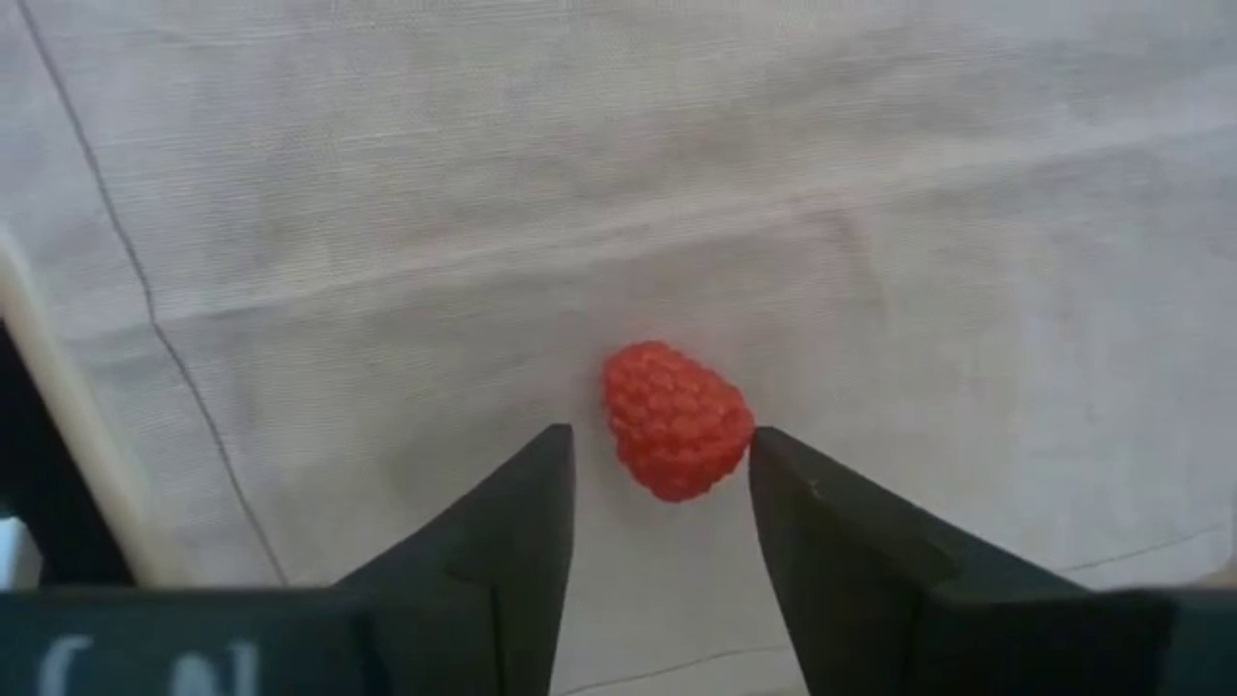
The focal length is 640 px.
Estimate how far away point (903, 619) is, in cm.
6.6
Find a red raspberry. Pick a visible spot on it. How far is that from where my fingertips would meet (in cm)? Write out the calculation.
Where the fingertips would meet: at (678, 455), depth ≈ 10.9 cm
Red raspberry: at (679, 418), depth ≈ 9.0 cm
Forward = object depth - fingertip depth = 9.0 - 10.9 = -1.9 cm
Right of the fingertips ≈ -0.2 cm
Down from the fingertips ≈ -0.8 cm
Distance = √(forward² + right² + down²) = √((-1.9)² + (-0.2)² + (-0.8)²) = 2.1 cm
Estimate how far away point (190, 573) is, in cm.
11.2
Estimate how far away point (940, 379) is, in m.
0.125
